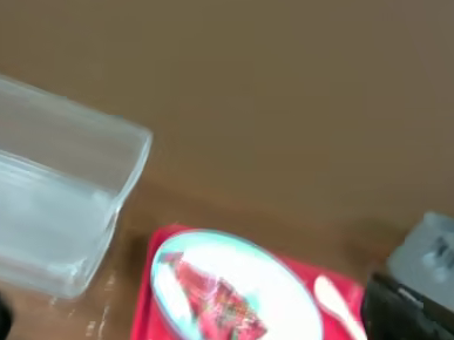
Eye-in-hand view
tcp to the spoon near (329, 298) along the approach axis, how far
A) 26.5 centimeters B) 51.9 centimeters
A
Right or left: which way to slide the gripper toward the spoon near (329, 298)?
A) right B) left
A
